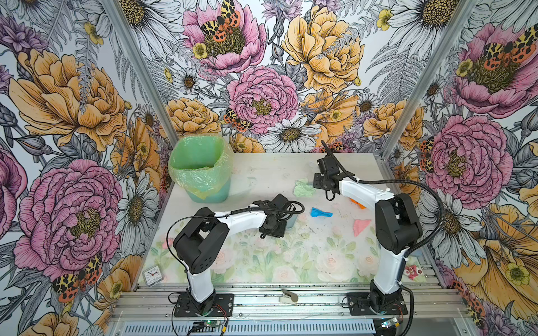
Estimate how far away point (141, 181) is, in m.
0.889
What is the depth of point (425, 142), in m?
0.960
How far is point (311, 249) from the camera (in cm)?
88.7
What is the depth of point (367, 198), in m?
0.599
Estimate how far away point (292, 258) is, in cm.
86.2
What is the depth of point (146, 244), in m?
0.929
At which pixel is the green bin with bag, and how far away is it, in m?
(198, 163), 1.060 m
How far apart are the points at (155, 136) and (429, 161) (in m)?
1.244
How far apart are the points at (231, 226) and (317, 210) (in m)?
0.563
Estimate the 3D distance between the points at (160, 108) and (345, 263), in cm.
106.5
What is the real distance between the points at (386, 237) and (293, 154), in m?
0.783
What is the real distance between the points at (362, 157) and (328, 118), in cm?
34.4
